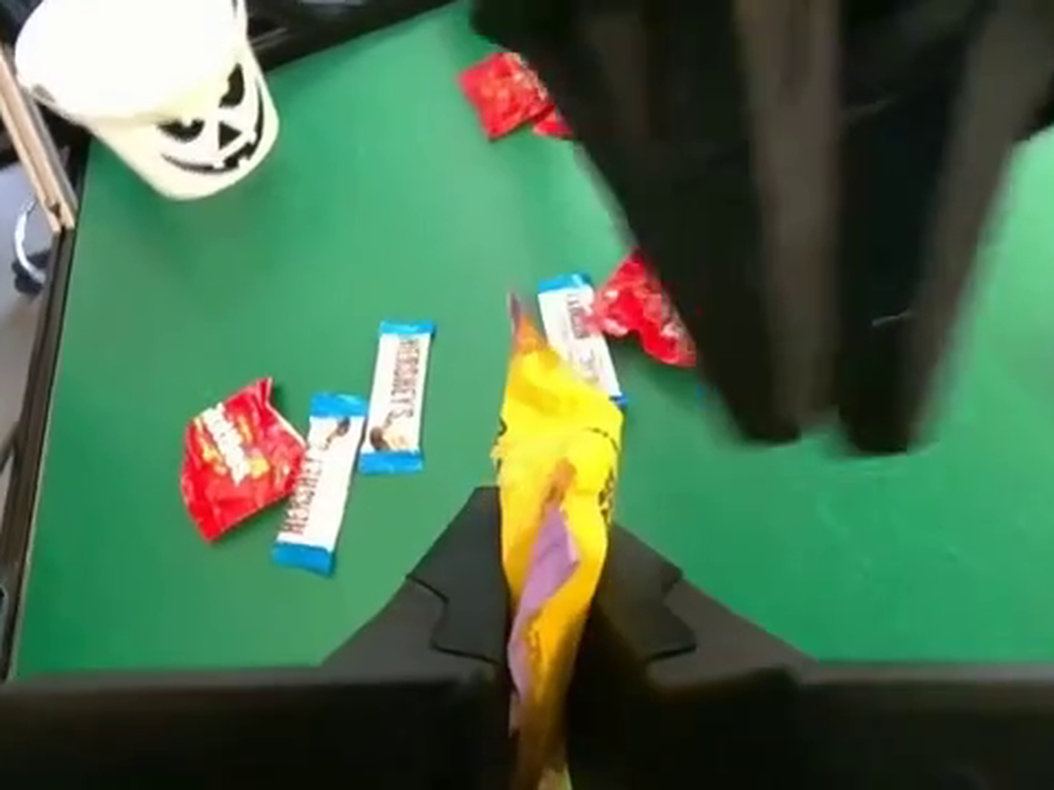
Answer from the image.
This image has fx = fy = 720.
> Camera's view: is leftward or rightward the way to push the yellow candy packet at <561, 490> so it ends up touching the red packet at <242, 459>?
Leftward.
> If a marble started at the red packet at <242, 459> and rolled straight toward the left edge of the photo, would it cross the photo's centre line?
No.
